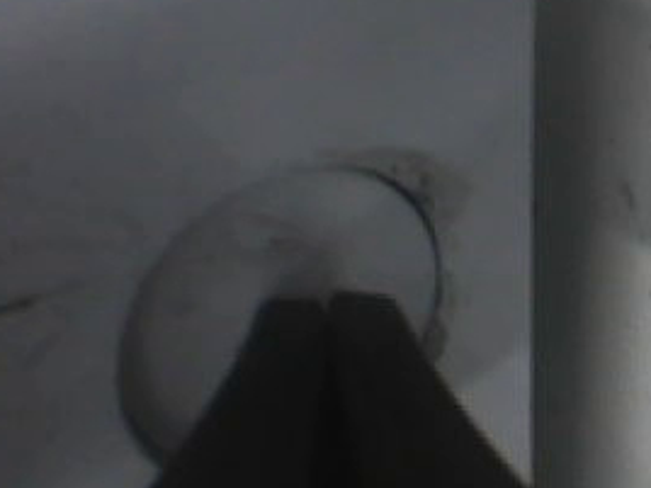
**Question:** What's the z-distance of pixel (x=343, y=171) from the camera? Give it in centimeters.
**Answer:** 11.5 cm

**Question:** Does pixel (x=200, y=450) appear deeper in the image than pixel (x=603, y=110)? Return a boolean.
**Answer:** false

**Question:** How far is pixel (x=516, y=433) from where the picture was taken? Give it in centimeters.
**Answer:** 14.2 cm

